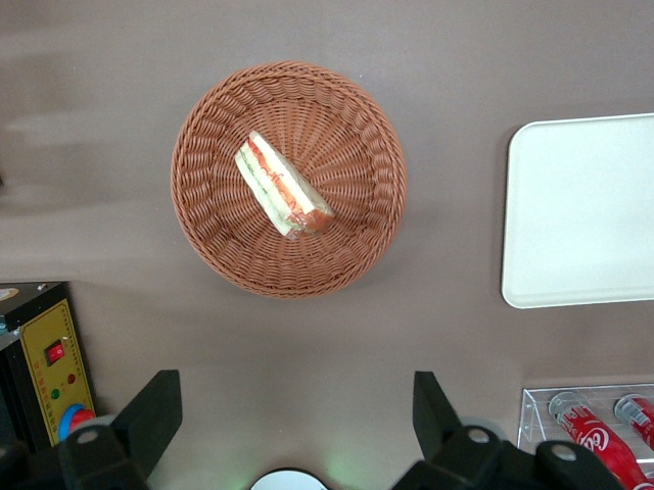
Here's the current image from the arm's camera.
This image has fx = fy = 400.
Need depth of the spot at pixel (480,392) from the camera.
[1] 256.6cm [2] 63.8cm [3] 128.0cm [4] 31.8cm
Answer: 2
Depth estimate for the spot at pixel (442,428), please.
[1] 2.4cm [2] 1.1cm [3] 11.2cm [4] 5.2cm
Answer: 3
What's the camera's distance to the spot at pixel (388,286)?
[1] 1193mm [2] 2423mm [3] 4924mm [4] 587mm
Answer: 4
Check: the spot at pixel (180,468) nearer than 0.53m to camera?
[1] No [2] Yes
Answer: 1
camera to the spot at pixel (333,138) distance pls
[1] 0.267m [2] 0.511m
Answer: 2
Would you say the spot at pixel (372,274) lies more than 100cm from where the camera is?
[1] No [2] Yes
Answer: 1
